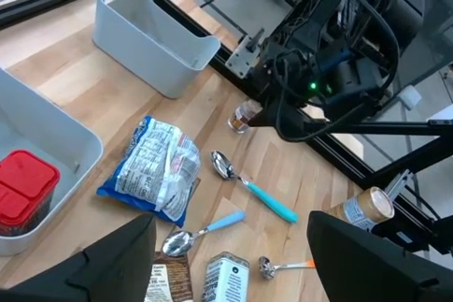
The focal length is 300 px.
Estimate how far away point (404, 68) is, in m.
1.73
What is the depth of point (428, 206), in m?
0.82
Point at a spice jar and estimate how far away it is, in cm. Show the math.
Pixel: (226, 279)
Endpoints: (203, 293), (246, 297)
Size in the image = √((246 − 203)² + (297 − 293)²) = 43 px
Real size ≈ 5.2 cm
Depth = focal length × real size / size in the image = 300 × 5.2 / 43 = 36.3 cm
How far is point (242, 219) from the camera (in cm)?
48.1
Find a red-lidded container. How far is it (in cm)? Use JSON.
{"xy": [8, 196], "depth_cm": 24.7}
